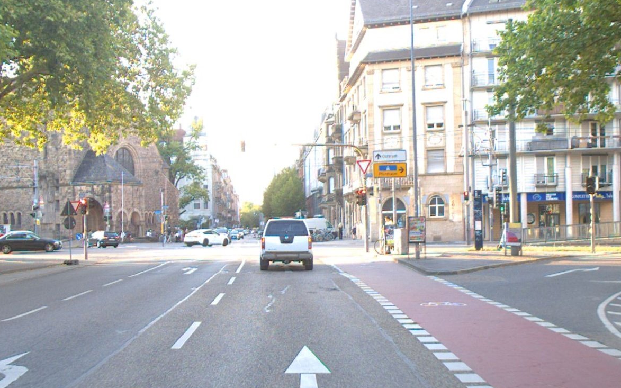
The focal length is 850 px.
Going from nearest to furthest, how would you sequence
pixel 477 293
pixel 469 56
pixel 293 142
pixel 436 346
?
pixel 436 346 → pixel 477 293 → pixel 293 142 → pixel 469 56

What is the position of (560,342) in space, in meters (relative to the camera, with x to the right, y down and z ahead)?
(3.16, 1.80, 10.66)

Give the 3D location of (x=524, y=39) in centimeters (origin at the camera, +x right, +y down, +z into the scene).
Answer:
(714, -490, 2848)

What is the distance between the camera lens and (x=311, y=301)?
16382 mm

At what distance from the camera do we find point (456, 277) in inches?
889

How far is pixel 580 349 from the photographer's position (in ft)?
33.1

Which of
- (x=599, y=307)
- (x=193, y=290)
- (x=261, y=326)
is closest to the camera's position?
(x=261, y=326)

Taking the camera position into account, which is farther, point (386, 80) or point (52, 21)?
point (386, 80)

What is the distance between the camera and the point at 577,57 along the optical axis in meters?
32.8

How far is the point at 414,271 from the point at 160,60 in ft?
70.3

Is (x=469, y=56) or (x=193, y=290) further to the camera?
(x=469, y=56)

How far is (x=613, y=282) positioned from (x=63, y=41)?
66.8ft

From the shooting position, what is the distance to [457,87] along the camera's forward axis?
73783 mm

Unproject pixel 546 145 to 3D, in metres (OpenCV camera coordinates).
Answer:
(19.67, -3.86, 70.68)

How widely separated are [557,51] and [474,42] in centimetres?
4474

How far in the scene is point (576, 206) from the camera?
73.9m

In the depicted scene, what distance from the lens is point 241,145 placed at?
46.4m

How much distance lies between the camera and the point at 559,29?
89.2ft

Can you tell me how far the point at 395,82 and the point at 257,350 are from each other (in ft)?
221

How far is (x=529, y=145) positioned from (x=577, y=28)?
46.1 metres

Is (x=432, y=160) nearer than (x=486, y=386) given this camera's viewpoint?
No

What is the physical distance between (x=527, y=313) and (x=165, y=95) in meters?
32.6

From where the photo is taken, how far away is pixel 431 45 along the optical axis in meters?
74.8
